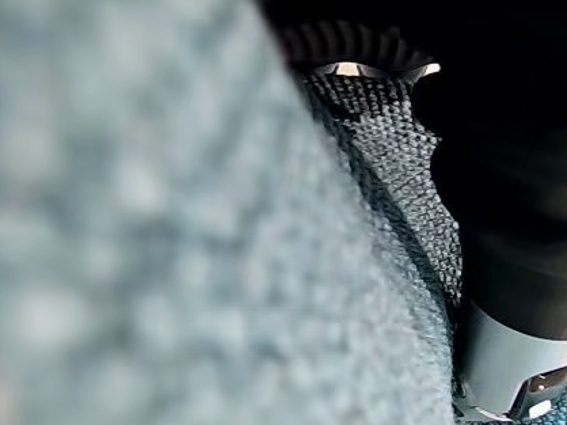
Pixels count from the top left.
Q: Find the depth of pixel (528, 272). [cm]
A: Approximately 5.6 cm.
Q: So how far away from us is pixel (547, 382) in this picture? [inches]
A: Somewhere near 2.6 in.
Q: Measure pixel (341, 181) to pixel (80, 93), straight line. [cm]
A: Close to 4.0 cm.
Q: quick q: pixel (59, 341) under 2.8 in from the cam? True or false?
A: True.
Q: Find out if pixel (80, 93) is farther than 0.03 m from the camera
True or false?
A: True.
